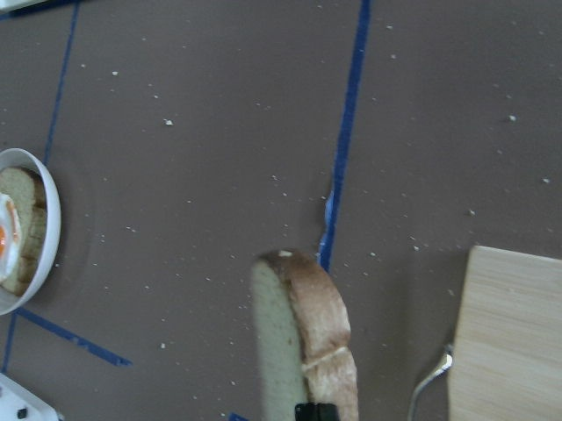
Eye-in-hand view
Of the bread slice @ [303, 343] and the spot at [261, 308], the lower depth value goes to the bread slice @ [303, 343].
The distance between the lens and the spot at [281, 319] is 0.155 m.
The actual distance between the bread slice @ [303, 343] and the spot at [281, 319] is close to 0.013 m.
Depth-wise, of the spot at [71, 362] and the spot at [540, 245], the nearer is the spot at [540, 245].
